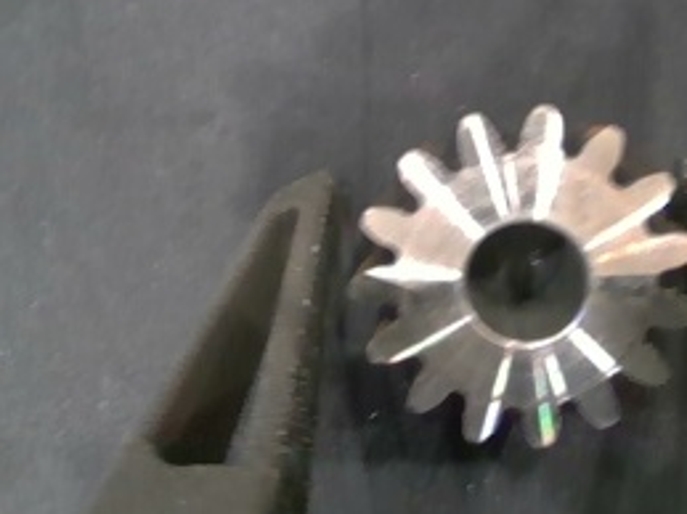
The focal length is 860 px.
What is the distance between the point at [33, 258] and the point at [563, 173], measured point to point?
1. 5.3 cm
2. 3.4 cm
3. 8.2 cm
3. 8.2 cm
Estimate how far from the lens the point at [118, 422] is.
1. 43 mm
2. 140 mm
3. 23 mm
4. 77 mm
2. 140 mm
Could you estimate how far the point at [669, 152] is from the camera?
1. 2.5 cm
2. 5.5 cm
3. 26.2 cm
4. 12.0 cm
4. 12.0 cm
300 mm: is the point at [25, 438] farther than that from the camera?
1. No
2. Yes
1. No
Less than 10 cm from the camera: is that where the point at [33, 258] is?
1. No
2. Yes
1. No
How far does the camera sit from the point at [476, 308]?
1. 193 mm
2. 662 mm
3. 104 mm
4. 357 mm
3. 104 mm
